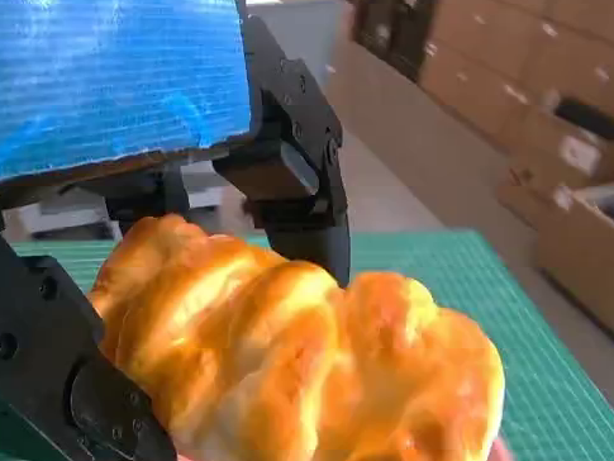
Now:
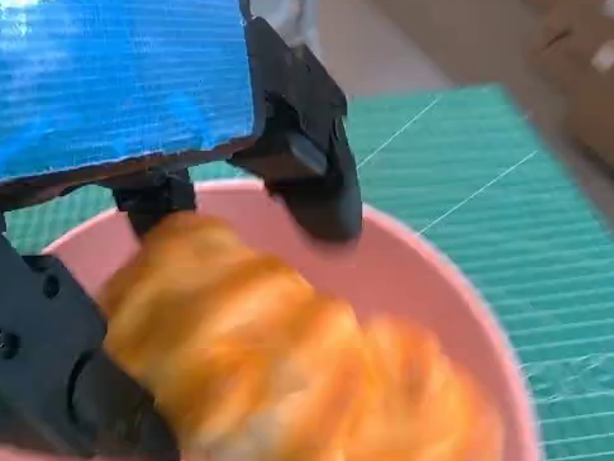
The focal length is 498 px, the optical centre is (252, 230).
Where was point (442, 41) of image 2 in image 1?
[420, 172]
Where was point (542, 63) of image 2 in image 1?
[509, 199]
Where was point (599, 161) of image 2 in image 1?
[565, 291]
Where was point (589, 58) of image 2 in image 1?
[549, 198]
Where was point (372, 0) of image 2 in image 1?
[358, 132]
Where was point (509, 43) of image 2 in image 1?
[480, 179]
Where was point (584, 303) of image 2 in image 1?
[556, 420]
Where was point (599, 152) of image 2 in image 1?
[564, 283]
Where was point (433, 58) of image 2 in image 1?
[412, 187]
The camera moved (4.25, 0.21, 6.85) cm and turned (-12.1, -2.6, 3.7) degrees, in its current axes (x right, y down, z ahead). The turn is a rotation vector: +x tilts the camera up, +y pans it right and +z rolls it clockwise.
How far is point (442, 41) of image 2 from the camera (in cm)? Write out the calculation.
In image 1: (420, 172)
Lens distortion: small
Corrected for the turn = (420, 172) rotated by (12.1, 2.6, -3.7) degrees = (447, 47)
Disparity in y = 47 − 41 = 6 px, too small to triangulate
Depth by eye ≈ 184.5 cm
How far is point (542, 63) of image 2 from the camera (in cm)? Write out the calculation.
In image 1: (509, 199)
Lens distortion: small
Corrected for the turn = (509, 199) rotated by (12.1, 2.6, -3.7) degrees = (543, 69)
Disparity in y = 69 − 63 = 6 px, too small to triangulate
Depth by eye ≈ 164.5 cm
